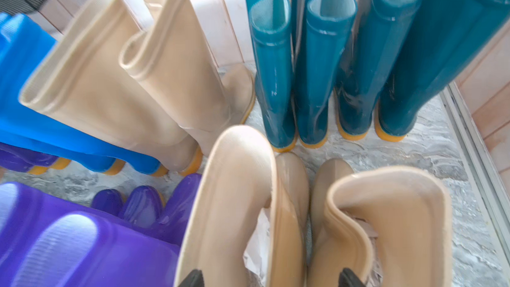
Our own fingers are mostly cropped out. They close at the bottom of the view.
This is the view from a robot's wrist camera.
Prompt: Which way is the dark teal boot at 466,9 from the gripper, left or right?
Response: right

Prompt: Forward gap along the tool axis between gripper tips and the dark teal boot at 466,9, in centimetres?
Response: 15.6

